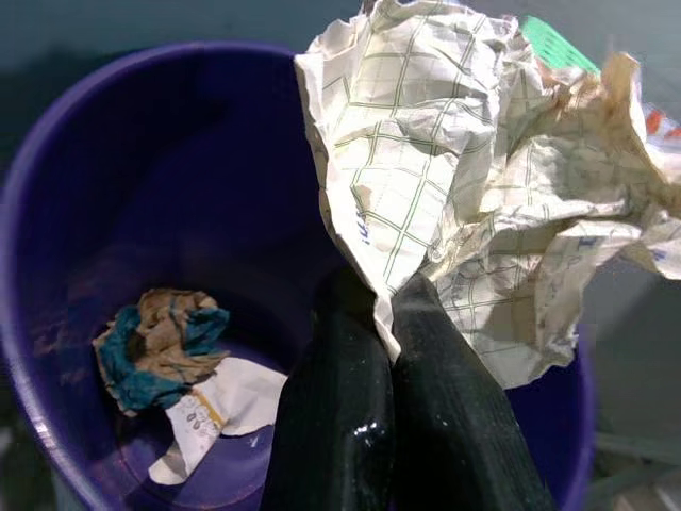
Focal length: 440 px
What distance is the white scrap located at (229, 405) from the camera at, in cm? Answer in a sentence. -> The picture puts the white scrap located at (229, 405) at a depth of 42.9 centimetres.
Compute the depth difference, the blue-and-tan wad located at (160, 331) minus point (527, 170). Measure in cm. Answer in a sentence. -> From the viewpoint, the blue-and-tan wad located at (160, 331) is farther than point (527, 170) by approximately 23.5 centimetres.
Does the camera see point (37, 243) from a shorter distance than point (618, 177)? -> no
how far apart the white scrap located at (229, 405) and the blue-and-tan wad located at (160, 331)
Measure in cm. Answer in a sentence. -> Taking depth into account, the white scrap located at (229, 405) and the blue-and-tan wad located at (160, 331) are 11.5 centimetres apart.
